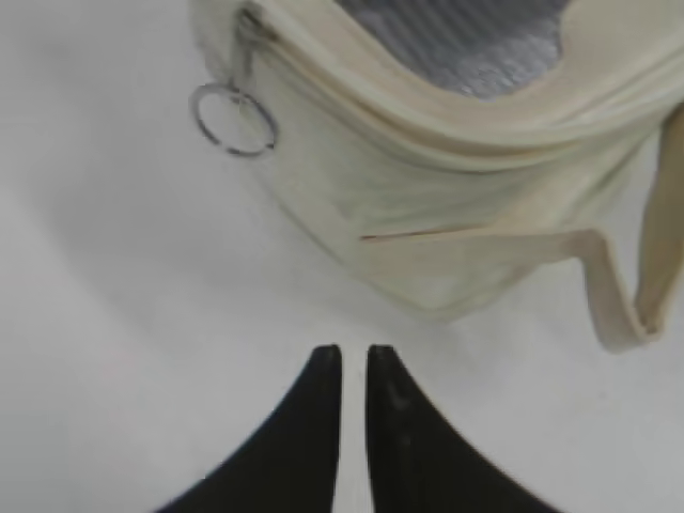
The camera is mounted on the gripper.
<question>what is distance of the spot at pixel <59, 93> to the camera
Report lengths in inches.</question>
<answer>About 12.8 inches.</answer>
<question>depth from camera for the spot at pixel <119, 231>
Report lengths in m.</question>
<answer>About 0.276 metres.</answer>
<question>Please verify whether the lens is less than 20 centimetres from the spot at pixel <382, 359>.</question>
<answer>Yes.</answer>
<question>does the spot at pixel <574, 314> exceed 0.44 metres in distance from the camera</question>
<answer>No.</answer>
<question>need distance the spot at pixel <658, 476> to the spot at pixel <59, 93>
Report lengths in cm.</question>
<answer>About 36.8 centimetres.</answer>
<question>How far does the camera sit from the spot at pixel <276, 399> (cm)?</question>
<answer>About 23.0 centimetres.</answer>
